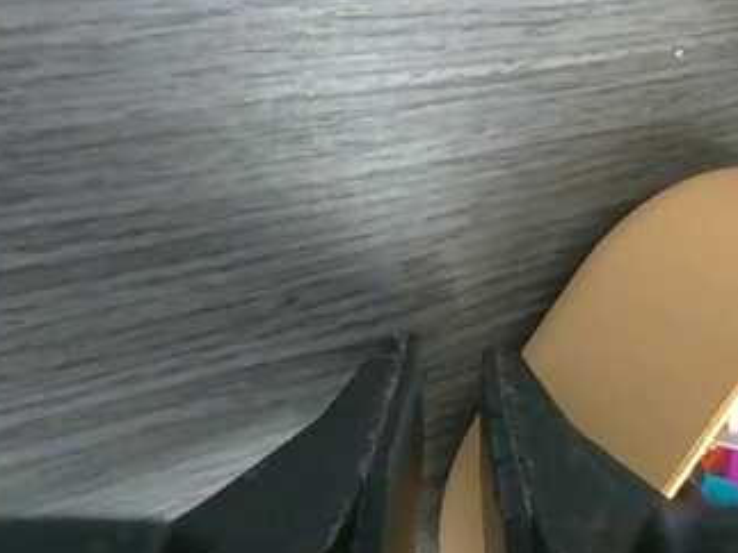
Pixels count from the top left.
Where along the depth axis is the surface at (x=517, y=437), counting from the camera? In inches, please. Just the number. 4.1
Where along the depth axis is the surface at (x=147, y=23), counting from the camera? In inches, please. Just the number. 4.5
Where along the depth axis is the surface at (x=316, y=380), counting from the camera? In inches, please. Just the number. 5.8
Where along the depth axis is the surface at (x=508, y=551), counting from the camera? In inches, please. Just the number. 3.2
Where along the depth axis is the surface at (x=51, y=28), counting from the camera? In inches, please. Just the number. 4.3
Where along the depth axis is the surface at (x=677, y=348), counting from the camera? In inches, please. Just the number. 5.3
